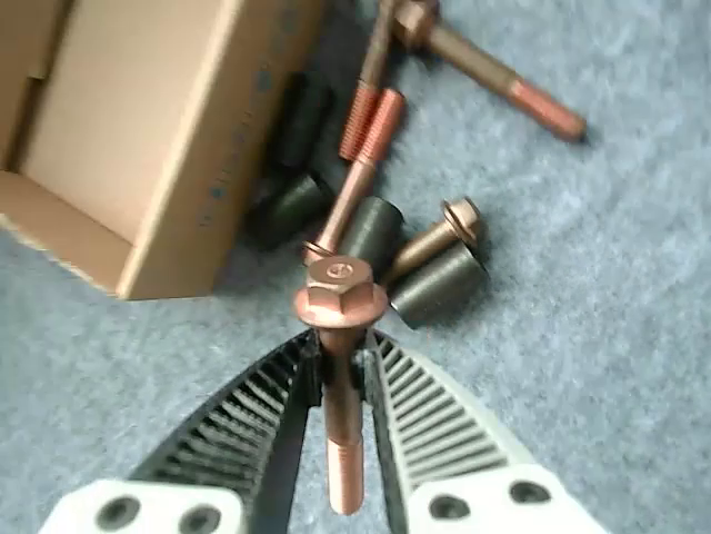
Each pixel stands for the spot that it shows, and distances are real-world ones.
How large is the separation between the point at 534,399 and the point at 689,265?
6.8 centimetres

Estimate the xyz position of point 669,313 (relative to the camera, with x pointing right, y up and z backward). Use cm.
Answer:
(10.5, -1.6, -16.7)

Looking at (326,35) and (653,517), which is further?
(326,35)

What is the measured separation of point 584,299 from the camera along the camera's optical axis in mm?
176

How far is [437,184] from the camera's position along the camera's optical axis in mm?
191

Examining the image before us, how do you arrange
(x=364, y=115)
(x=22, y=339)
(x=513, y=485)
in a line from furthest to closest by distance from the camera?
(x=22, y=339), (x=364, y=115), (x=513, y=485)

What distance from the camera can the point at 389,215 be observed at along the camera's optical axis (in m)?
0.183

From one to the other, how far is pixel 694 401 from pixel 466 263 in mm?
86

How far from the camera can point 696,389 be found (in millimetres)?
165

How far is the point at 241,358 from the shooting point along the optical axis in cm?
21.8

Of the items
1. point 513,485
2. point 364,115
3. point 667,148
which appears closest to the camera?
point 513,485

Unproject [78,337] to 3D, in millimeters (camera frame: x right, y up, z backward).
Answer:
(-136, -35, -248)

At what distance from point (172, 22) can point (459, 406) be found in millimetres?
211

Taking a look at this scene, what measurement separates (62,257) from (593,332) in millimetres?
192

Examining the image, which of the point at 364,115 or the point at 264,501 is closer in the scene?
the point at 264,501

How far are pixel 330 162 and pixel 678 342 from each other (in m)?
0.140

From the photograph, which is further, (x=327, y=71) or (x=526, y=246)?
(x=327, y=71)

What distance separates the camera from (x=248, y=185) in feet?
0.675

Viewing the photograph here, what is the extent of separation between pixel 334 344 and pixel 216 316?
11.5 cm

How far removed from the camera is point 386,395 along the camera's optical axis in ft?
0.338

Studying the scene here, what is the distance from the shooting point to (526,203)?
0.595 ft

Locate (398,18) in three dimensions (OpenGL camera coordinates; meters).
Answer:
(0.015, 0.087, -0.178)

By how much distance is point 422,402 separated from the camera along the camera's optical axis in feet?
0.328
